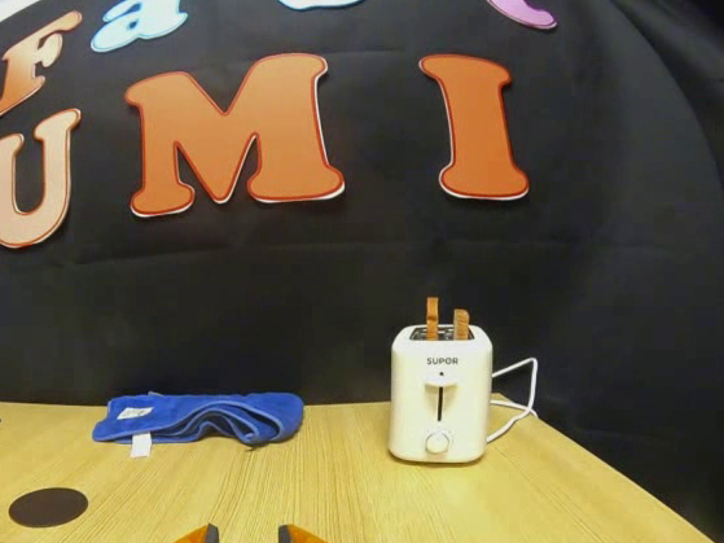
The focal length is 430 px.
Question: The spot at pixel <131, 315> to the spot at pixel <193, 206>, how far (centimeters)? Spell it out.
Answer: twenty-five centimetres

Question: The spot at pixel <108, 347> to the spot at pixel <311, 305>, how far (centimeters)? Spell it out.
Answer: thirty-nine centimetres

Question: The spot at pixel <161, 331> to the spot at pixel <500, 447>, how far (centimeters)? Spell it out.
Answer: fifty-seven centimetres

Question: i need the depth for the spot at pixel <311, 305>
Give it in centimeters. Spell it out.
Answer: sixty-four centimetres

